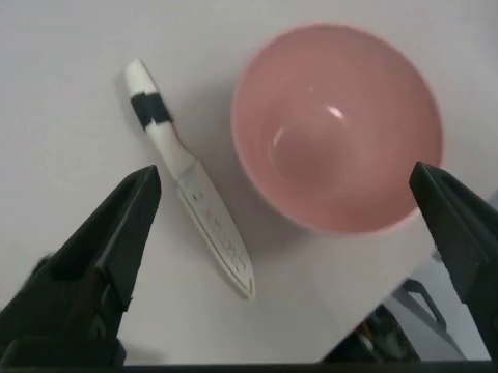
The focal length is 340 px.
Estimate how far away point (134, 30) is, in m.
0.292
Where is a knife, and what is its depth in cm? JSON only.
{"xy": [191, 187], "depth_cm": 26.0}
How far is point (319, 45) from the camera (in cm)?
24.9
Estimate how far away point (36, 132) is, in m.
0.257
